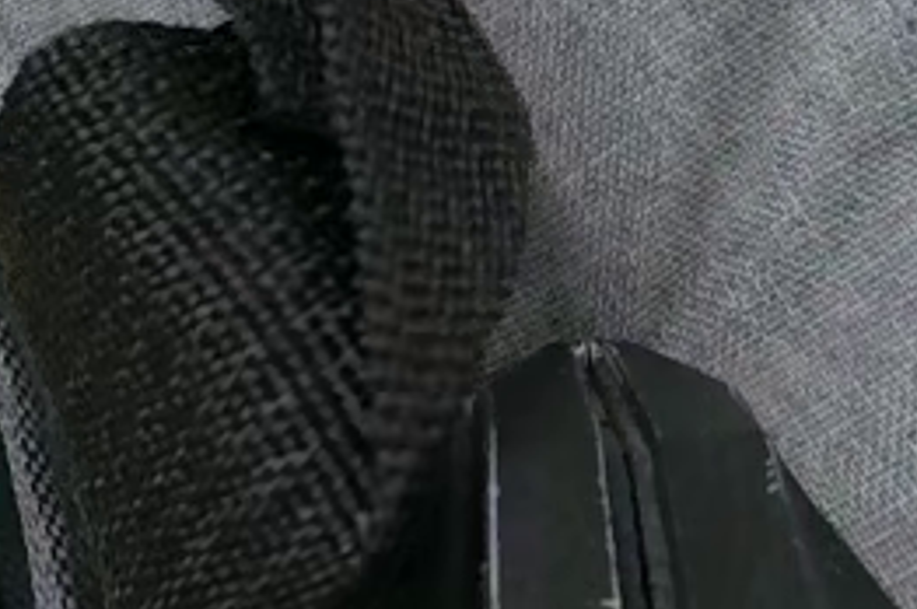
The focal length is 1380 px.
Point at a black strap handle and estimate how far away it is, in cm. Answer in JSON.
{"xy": [271, 327], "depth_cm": 7.4}
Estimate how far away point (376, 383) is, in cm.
7.3
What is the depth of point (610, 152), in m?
0.10
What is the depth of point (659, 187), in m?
0.10
